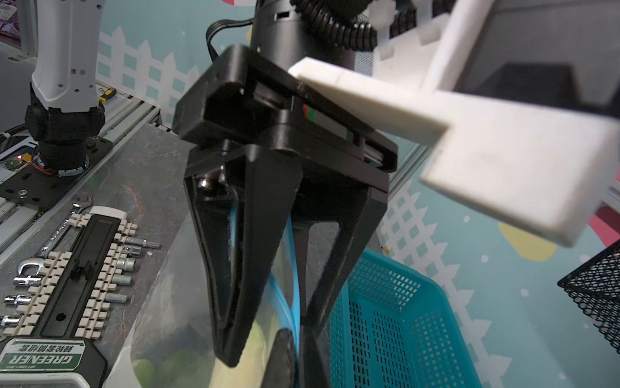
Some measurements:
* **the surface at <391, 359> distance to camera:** 52.8 cm
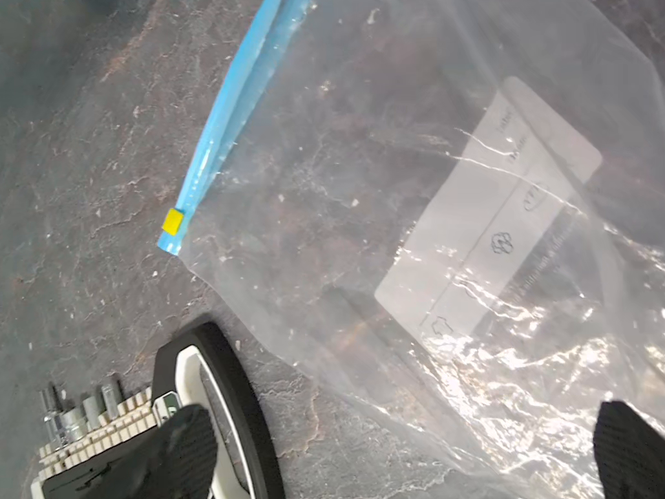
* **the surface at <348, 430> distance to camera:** 27.3 cm
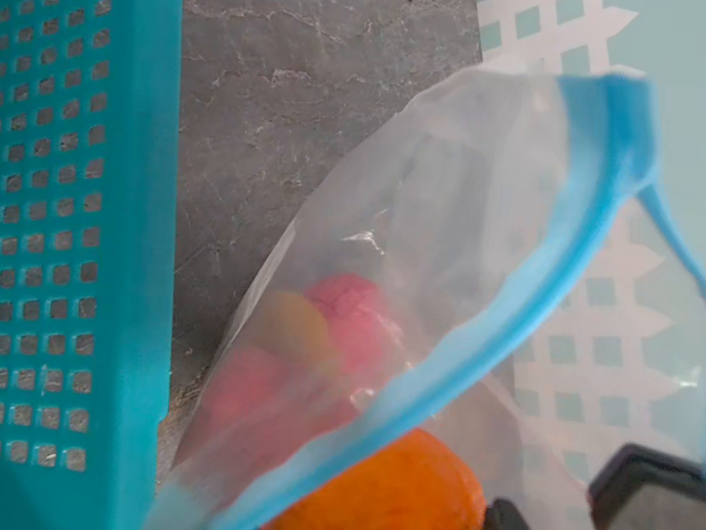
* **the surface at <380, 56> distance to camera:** 46.2 cm
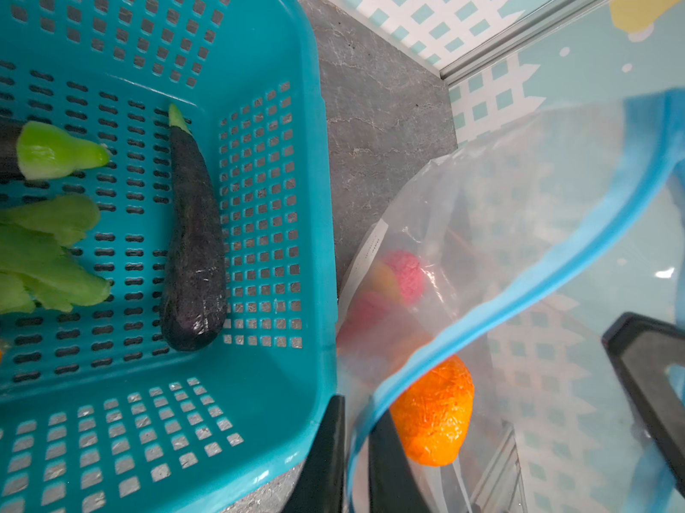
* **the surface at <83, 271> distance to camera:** 16.8 cm
